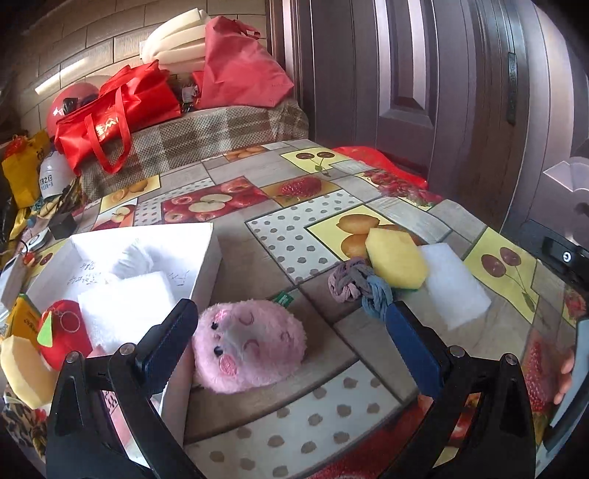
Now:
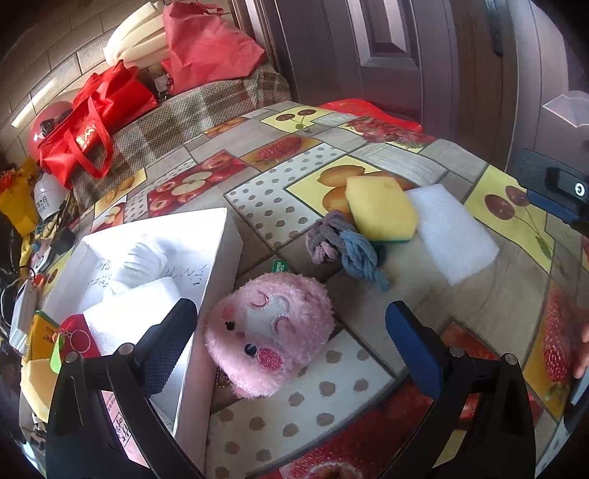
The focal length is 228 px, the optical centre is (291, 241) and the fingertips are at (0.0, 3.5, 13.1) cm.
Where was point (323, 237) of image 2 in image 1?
[351, 279]
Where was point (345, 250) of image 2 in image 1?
[369, 292]
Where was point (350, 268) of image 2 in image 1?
[369, 309]
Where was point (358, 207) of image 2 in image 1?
[377, 256]
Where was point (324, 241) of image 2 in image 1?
[352, 283]
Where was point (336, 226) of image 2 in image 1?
[363, 270]
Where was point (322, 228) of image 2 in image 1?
[351, 271]
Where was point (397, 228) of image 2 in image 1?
[411, 278]
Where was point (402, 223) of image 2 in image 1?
[416, 274]
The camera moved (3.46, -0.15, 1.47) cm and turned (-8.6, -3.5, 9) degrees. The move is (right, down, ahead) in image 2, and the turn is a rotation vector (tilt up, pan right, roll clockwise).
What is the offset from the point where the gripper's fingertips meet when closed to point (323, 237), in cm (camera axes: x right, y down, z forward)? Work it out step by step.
Match in image 1: (351, 279)
Lens distortion: small
Without the rotation = (351, 279) rotated by (8.6, 3.5, -9) degrees = (368, 234)
Parallax in x = 368 − 323 = 45 px
Pixels from centre = 368 − 291 = 77 px
Depth = (focal length × move right − pixels from centre × move ahead) ÷ parallax = (228 × 3.46 − 77 × 1.47) ÷ 45 = (788.88 − 113.19) ÷ 45 = 675.69 ÷ 45 = 15.0 cm
Right of the camera = (x − centre x) × depth ÷ focal length = (323 − 291) × 15.0 ÷ 228 = 2.1 cm
Down from the camera = (y − centre y) × depth ÷ focal length = (237 − 241) × 15.0 ÷ 228 = -0.3 cm
Offset = (right, down, depth) − fingertips = (2.1, -0.3, 15.0) − (0.0, 3.5, 13.1) = (2.1, -3.8, 1.9) cm
Between the fingers? no
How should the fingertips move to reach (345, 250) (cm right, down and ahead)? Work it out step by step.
Match in image 1: (369, 292)
Lens distortion: too large to triangulate
Depth by eye ≈ 14.0 cm
Right of the camera = (x − centre x) × depth ÷ focal length = (345 − 291) × 14.0 ÷ 228 = 3.3 cm
Down from the camera = (y − centre y) × depth ÷ focal length = (250 − 241) × 14.0 ÷ 228 = 0.6 cm
Offset = (right, down, depth) − fingertips = (3.3, 0.6, 14.0) − (0.0, 3.5, 13.1) = (3.3, -2.9, 0.9) cm
Between the fingers? no
